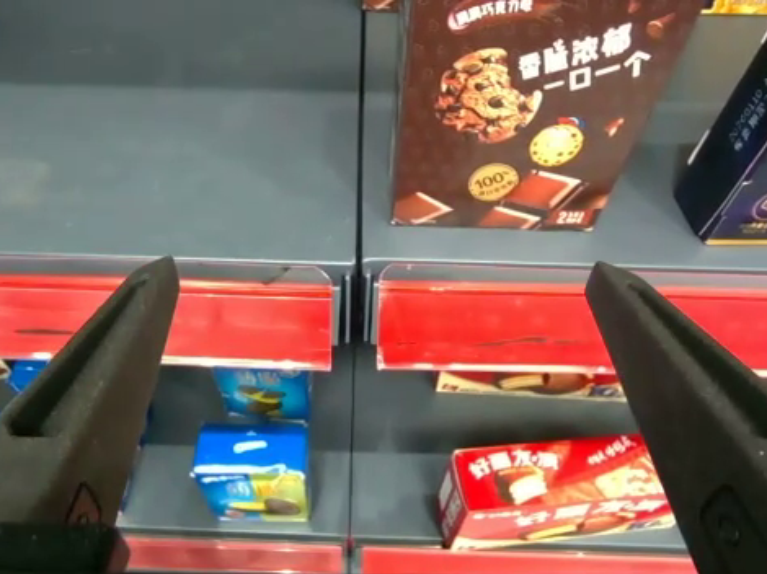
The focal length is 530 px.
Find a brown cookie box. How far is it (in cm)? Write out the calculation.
Location: (537, 74)
Opposite edges: (399, 114), (647, 114)
Apparent size = 647 - 399 = 248 px
Actual size ≈ 9.1 cm
Depth = focal length · actual size / apparent size = 530 · 9.1 / 248 = 19.4 cm
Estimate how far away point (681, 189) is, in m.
0.248
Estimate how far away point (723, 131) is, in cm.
22.0
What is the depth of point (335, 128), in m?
0.291
